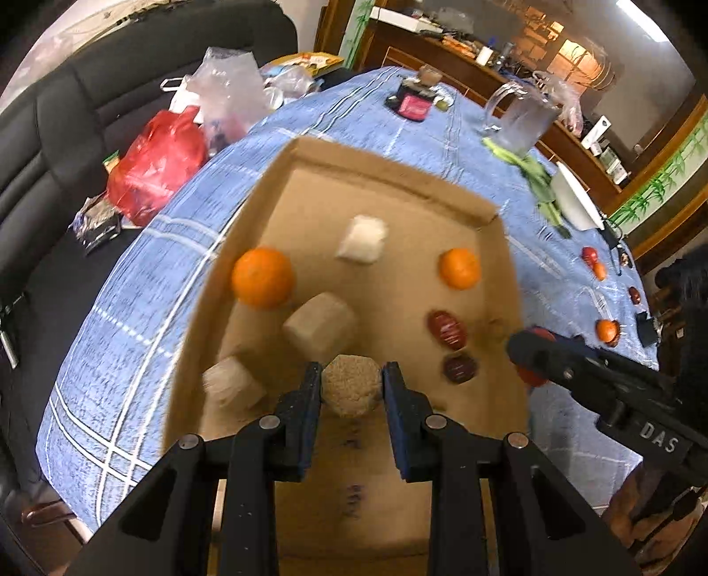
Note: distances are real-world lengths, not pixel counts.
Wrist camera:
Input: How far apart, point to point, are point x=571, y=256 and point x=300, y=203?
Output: 39.2 centimetres.
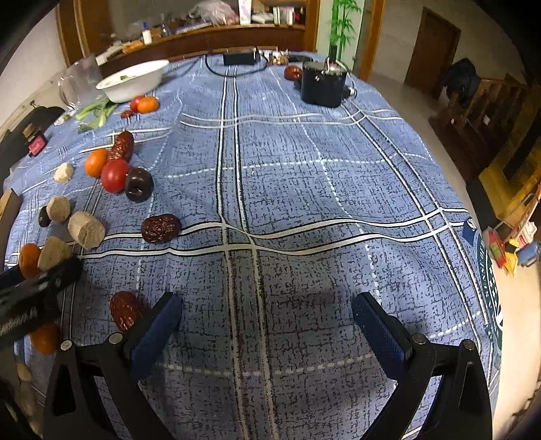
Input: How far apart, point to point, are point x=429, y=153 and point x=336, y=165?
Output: 14.0 centimetres.
